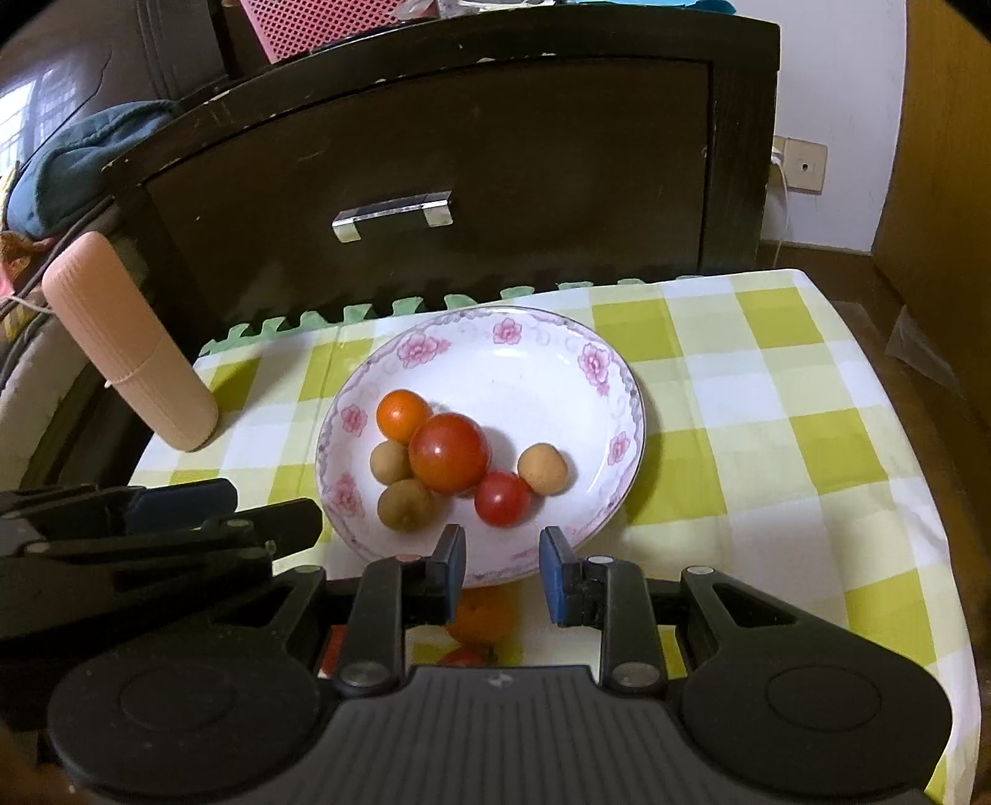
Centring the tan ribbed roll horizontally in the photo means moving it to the right.
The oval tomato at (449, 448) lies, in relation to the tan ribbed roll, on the right side of it in the image.
